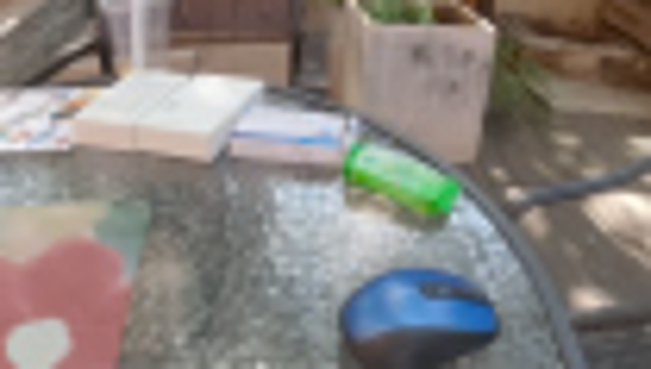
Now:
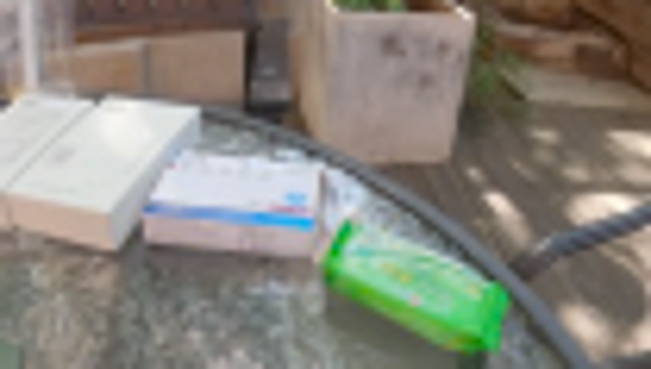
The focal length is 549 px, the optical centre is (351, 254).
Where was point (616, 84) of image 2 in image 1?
[639, 94]
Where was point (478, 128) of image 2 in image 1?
[505, 133]
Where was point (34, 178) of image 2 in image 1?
[155, 117]
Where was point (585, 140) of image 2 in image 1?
[605, 144]
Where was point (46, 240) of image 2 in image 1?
[158, 158]
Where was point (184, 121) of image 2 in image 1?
[253, 90]
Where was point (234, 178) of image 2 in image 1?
[288, 120]
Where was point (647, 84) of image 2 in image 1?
out of view
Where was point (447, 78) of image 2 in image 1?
[472, 84]
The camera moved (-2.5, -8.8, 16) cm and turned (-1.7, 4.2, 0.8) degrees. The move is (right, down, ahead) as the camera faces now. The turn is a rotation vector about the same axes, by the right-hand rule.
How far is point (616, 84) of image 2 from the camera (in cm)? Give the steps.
Match in image 1: (639, 94)
Lens distortion: too large to triangulate
Depth by eye: about 263.9 cm
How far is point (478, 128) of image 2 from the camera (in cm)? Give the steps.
Match in image 1: (505, 133)
Lens distortion: too large to triangulate
Depth by eye: about 200.9 cm
